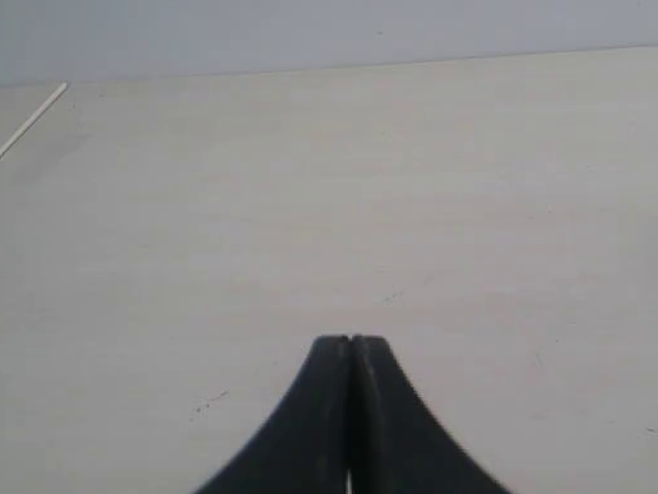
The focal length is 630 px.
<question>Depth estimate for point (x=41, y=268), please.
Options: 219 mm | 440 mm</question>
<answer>440 mm</answer>
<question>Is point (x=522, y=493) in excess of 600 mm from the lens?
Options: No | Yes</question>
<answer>No</answer>
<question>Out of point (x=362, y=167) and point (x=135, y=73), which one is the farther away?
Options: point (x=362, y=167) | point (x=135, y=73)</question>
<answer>point (x=135, y=73)</answer>
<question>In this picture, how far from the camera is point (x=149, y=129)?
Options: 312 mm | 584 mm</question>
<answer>584 mm</answer>
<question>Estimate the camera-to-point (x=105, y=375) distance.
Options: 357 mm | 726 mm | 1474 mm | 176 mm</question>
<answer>357 mm</answer>
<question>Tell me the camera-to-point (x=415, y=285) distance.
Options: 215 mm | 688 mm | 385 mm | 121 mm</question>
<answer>385 mm</answer>
